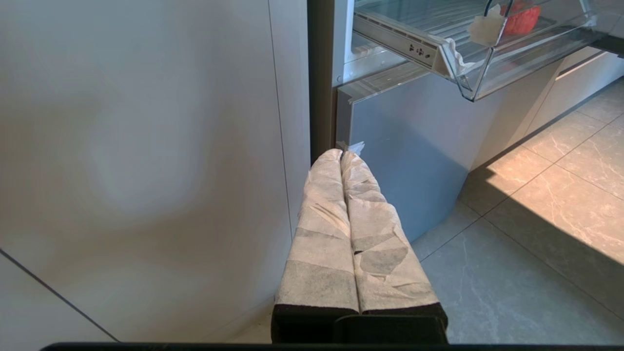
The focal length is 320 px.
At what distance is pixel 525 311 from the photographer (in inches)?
42.58

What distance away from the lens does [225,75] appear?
1.628ft

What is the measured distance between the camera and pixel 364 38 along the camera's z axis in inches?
23.83

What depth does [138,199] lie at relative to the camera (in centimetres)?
53.7

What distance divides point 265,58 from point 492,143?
119.7 centimetres

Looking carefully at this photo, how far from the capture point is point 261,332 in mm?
1034

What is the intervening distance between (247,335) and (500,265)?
94.3cm

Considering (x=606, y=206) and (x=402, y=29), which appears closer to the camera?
(x=402, y=29)

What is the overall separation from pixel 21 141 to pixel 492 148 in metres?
1.531

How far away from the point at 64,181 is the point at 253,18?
1.156ft

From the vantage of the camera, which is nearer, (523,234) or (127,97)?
(127,97)

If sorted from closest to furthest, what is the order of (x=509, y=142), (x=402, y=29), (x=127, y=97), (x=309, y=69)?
(x=127, y=97) → (x=402, y=29) → (x=309, y=69) → (x=509, y=142)

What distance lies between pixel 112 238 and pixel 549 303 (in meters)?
1.329

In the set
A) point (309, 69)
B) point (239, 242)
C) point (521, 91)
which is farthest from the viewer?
point (521, 91)

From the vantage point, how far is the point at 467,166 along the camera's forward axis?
1103mm

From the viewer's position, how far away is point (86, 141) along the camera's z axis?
1.444 ft

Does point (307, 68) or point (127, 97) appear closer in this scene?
point (127, 97)

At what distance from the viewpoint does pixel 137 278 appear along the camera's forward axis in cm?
64.4

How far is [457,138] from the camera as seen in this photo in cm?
91.3

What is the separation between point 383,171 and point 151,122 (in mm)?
511

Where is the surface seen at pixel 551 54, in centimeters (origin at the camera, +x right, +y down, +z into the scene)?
(43.6, -21.9, 57.5)

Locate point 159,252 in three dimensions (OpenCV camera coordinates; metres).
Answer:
(-0.292, 0.148, 0.638)

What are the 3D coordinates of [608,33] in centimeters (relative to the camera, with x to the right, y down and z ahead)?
(62.4, -29.7, 67.0)
